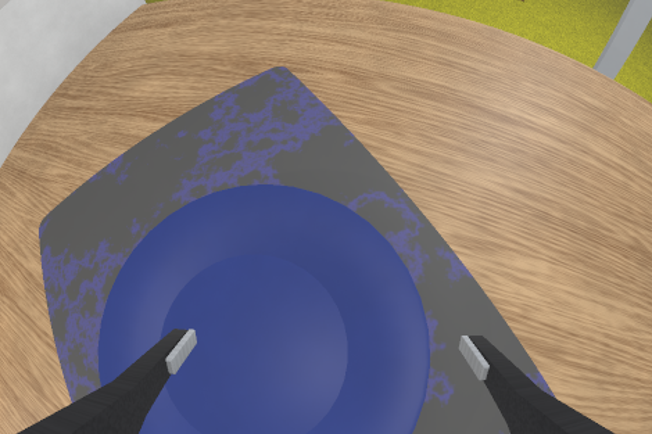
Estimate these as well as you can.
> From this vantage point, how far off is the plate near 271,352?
22.2cm.
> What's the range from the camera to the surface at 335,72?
32.8cm.
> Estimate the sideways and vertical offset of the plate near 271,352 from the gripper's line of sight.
Left by 4.1cm; down by 6.9cm.
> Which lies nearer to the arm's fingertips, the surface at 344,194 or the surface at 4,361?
The surface at 344,194.
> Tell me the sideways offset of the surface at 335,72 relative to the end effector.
Right by 0.5cm.
